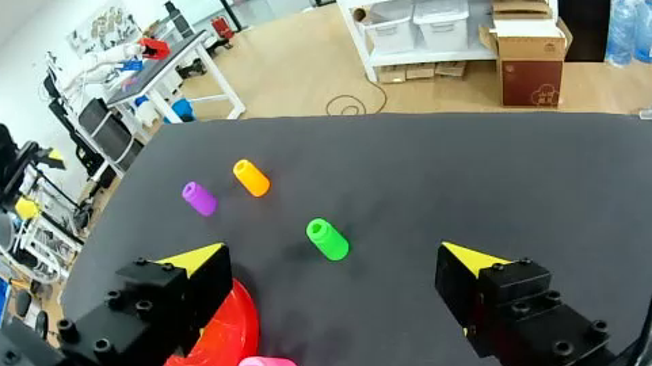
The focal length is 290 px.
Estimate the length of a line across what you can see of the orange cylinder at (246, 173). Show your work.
True span ≈ 6.0 cm
Opposite edges: (236, 163), (265, 191)
Span in pixels = √((265 - 236)² + (191 - 163)²) = 40 px
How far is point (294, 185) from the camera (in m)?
0.404
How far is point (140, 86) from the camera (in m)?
1.418
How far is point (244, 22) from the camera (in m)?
4.066
